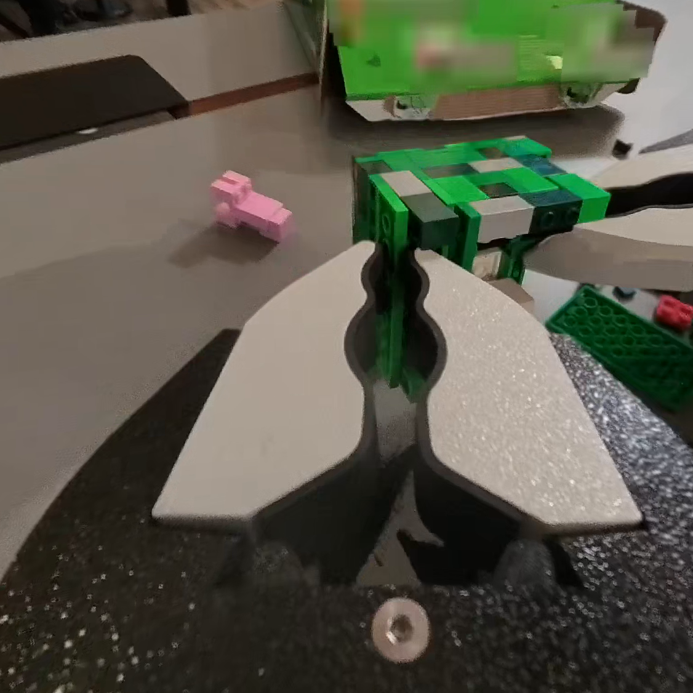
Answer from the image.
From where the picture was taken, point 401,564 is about 0.170 meters away.
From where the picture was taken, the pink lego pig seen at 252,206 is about 0.255 meters away.
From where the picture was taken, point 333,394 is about 0.084 meters away.
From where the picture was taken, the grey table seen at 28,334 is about 0.223 meters away.
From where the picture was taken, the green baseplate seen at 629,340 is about 0.217 meters away.
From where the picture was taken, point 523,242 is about 0.158 meters away.
